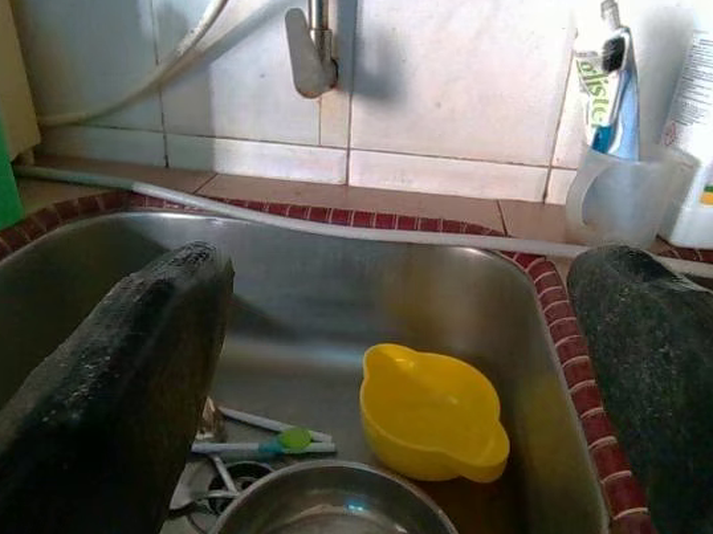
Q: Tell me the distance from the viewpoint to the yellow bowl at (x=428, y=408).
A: 42 centimeters
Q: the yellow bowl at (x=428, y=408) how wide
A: 10 centimeters
